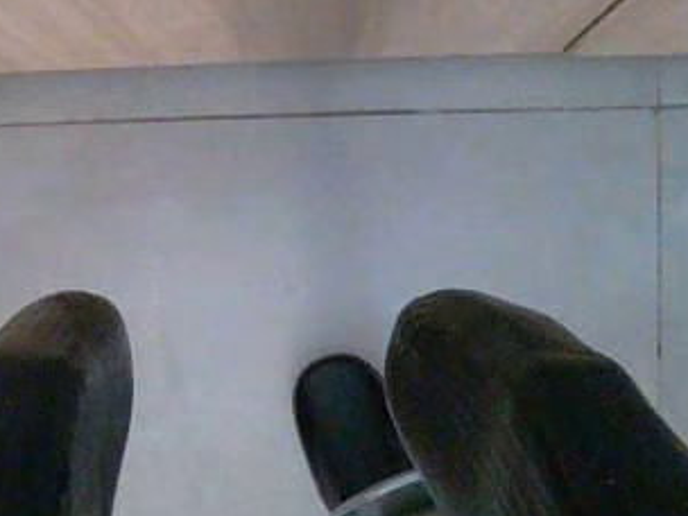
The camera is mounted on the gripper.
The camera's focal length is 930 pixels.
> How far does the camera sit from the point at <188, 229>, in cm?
65.8 cm or so.
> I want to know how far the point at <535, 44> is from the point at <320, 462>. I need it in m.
~0.310 m
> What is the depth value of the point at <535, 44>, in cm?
It's 60.0 cm away.
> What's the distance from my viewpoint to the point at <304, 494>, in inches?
Looks like 26.2 in.
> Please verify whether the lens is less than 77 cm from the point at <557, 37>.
Yes.
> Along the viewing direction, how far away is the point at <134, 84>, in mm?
Looks like 652 mm.
